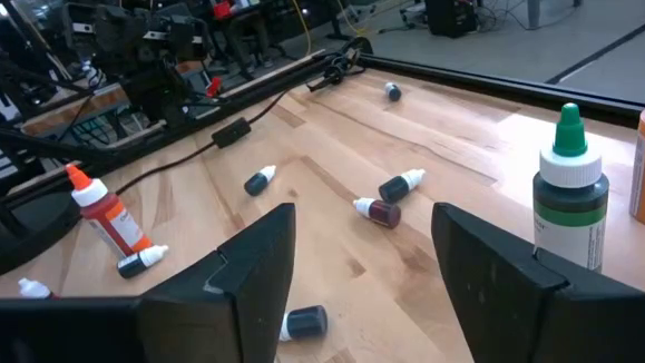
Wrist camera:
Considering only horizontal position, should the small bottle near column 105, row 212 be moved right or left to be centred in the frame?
Right.
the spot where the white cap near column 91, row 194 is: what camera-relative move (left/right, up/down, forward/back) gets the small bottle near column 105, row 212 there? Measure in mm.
Left 8 millimeters; up 18 millimeters; back 8 millimeters.
